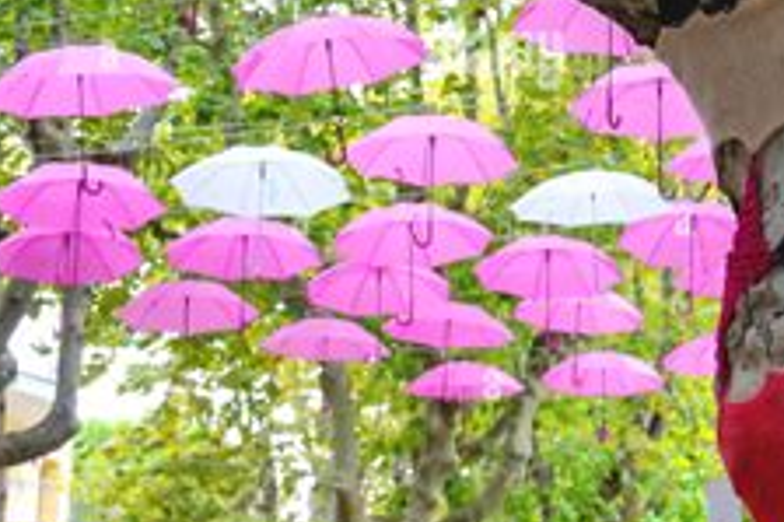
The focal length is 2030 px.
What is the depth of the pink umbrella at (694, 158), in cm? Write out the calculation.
Edge pixels: (666, 165), (714, 165)
True size ~ 28.5 cm
Size in the image = 714 - 666 = 48 px
Depth = focal length * true size / size in the image = 2030 * 28.5 / 48 = 1205.3 cm
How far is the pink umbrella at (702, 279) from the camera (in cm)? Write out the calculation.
Edge pixels: (672, 279), (724, 279)
True size ~ 34.5 cm
Size in the image = 724 - 672 = 52 px
Depth = focal length * true size / size in the image = 2030 * 34.5 / 52 = 1346.8 cm
